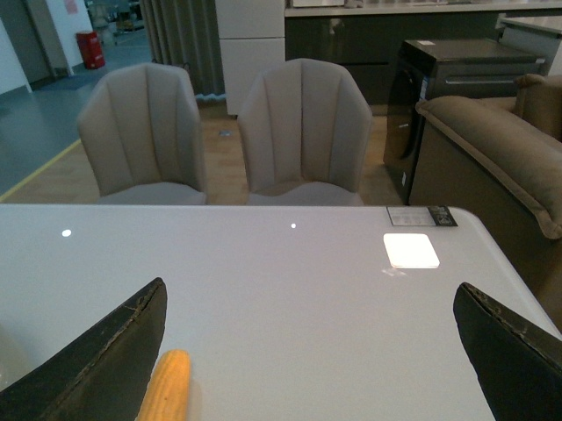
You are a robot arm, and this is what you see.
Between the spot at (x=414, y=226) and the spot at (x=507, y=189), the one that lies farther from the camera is the spot at (x=507, y=189).
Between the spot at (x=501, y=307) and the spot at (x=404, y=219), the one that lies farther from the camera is the spot at (x=404, y=219).
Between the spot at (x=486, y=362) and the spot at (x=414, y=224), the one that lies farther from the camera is the spot at (x=414, y=224).
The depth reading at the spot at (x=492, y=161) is 45.9 inches.
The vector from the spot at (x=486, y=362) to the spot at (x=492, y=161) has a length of 50.5 inches.
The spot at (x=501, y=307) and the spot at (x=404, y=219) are 28.6 inches apart.
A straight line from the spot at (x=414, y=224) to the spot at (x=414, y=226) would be 0.3 inches long.
